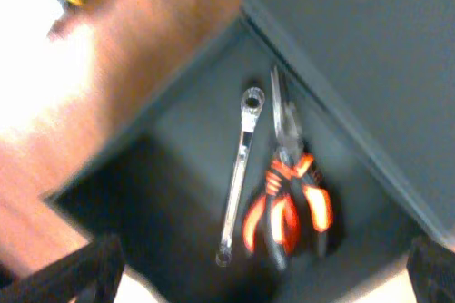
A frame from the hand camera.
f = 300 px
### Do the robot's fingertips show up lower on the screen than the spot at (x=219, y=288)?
No.

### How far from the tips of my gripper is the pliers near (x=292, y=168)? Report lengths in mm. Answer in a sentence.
From the end effector fingertips to the pliers near (x=292, y=168) it is 161 mm.

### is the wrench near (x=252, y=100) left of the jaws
yes

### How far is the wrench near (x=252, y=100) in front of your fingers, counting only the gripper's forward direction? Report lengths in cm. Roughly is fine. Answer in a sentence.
The forward offset of the wrench near (x=252, y=100) from the gripper's fingertips along the approach axis is 17 cm.

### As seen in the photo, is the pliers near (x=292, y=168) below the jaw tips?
No.

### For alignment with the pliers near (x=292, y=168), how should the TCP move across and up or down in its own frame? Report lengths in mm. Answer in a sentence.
The in-plane displacement from the gripper axis to the pliers near (x=292, y=168) amounts to 23 mm right and 54 mm down.

